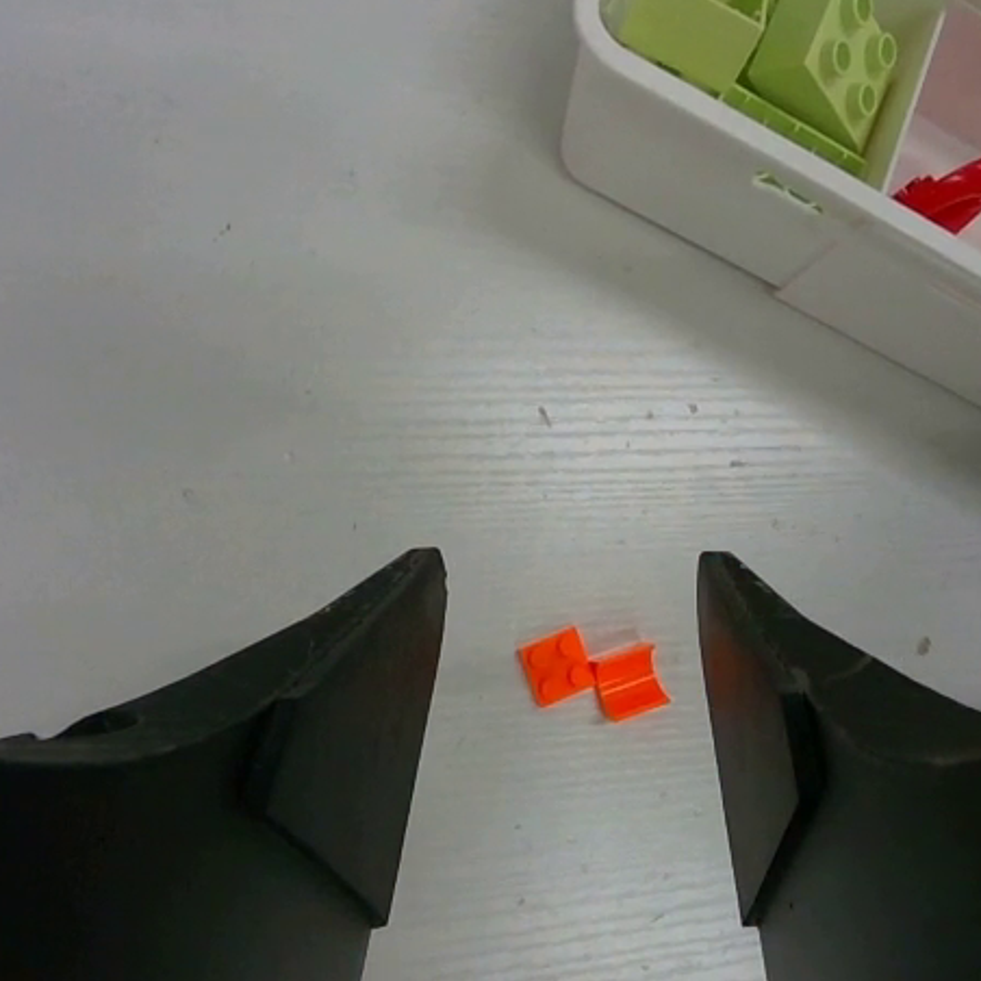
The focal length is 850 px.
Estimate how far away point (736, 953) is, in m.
0.22
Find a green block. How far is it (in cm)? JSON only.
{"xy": [823, 57], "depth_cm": 21.8}
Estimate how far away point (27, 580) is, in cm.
18.9
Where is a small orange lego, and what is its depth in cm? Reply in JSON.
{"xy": [554, 660], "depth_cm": 21.8}
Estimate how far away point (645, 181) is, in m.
0.22
